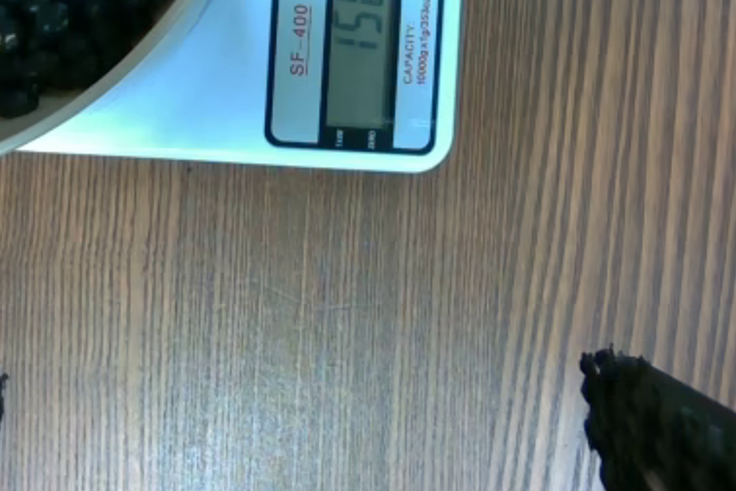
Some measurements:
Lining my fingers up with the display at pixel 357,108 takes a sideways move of 0.016 metres right.
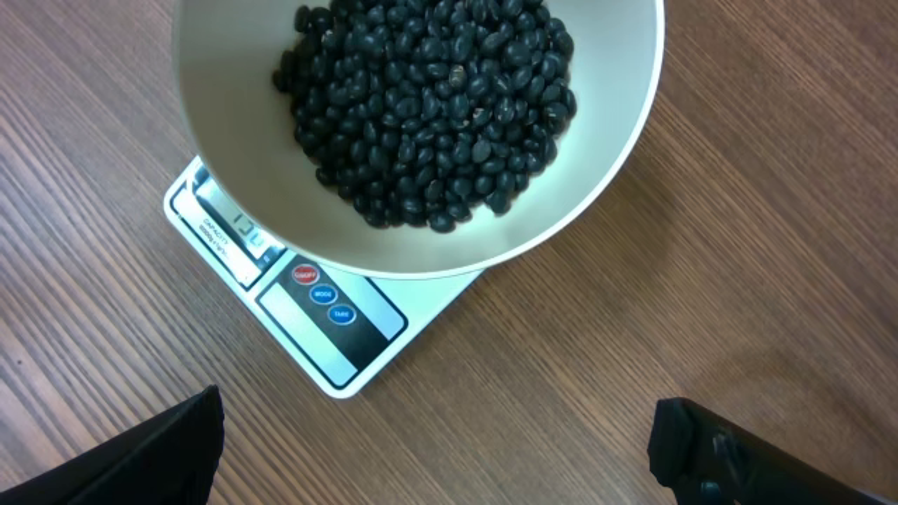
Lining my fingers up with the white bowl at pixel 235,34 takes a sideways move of 0.085 metres left.
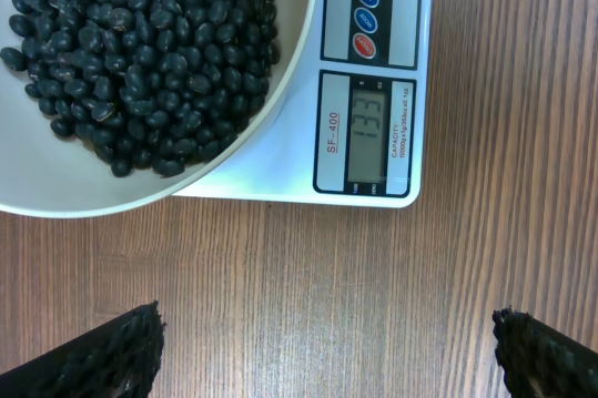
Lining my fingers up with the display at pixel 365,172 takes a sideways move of 0.016 metres right.
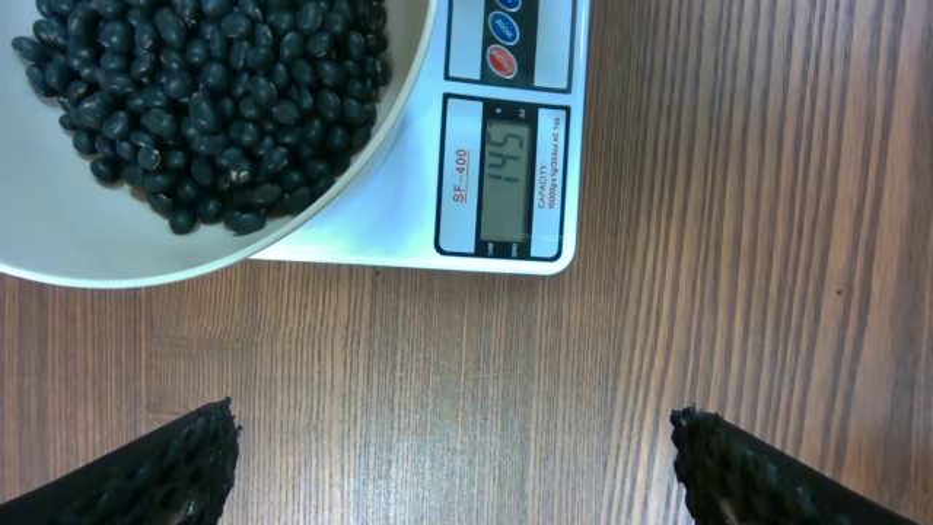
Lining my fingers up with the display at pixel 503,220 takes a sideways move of 0.016 metres right.
